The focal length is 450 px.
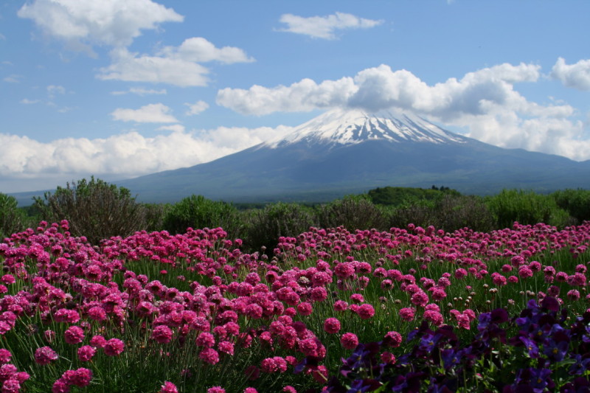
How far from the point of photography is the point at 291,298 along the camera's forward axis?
329cm

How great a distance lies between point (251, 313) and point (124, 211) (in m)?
8.36

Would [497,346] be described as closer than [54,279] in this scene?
Yes

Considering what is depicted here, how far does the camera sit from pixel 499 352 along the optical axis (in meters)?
2.61

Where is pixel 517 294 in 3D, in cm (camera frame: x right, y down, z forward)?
(272, 120, 553)

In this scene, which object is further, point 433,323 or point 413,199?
point 413,199

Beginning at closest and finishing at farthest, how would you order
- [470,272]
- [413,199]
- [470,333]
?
[470,333], [470,272], [413,199]

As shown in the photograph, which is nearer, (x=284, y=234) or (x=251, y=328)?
(x=251, y=328)

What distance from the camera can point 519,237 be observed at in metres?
9.03

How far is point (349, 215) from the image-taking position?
41.8 feet

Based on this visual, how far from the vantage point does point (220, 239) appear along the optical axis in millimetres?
9453

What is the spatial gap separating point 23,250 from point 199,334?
2.48m

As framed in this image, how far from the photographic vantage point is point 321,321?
409cm

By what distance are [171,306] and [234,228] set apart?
8883 mm

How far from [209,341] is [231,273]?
3.32 meters

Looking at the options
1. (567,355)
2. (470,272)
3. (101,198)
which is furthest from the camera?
(101,198)

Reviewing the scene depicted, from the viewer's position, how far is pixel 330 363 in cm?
368

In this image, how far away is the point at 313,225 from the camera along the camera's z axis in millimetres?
12047

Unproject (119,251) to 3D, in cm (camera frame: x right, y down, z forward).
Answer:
(-247, 78, 638)

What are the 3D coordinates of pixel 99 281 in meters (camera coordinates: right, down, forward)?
(-1.96, 0.85, 4.52)

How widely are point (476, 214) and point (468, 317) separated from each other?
1168 centimetres

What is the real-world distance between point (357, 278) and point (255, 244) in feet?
23.6

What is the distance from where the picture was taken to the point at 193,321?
2902mm
